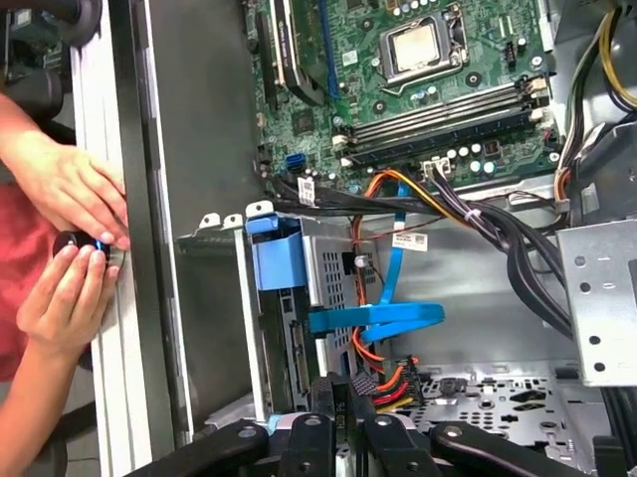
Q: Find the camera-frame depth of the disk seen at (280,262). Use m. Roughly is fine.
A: 0.21 m
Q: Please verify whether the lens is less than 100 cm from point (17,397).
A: yes
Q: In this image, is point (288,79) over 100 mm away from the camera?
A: yes
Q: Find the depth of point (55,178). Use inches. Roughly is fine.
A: 19 in
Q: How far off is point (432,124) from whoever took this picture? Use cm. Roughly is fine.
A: 31 cm
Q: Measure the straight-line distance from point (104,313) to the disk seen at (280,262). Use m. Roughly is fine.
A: 0.39 m
